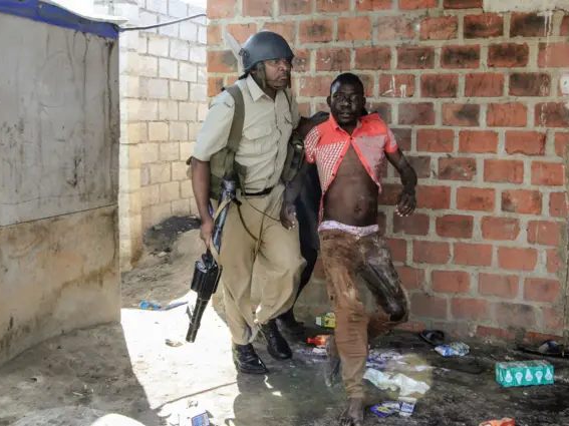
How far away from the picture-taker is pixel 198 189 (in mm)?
3655

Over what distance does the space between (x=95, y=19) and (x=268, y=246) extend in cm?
192

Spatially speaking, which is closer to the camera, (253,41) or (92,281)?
(253,41)

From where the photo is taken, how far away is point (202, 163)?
12.0 feet

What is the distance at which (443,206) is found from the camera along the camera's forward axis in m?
4.39

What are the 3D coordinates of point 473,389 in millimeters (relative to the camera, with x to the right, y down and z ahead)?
(1034, 968, 3656)

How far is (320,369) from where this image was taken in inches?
156

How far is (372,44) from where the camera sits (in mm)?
4430

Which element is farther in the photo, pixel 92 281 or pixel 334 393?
pixel 92 281

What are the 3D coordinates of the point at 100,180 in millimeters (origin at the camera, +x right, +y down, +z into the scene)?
(-1249, -219, 4593)

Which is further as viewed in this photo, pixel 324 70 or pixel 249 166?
pixel 324 70

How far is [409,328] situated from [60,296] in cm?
231

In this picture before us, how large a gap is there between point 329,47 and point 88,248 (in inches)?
83.2

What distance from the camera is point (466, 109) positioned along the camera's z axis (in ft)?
14.0

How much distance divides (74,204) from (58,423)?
1.57 metres

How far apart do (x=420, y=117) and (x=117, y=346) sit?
2459 millimetres

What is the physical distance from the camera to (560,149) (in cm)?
411

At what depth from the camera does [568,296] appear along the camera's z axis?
13.8 ft

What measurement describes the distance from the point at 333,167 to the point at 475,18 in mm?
1488

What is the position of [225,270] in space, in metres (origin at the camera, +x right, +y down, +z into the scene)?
(-0.34, 0.33, 3.89)

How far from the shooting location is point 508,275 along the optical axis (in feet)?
14.1
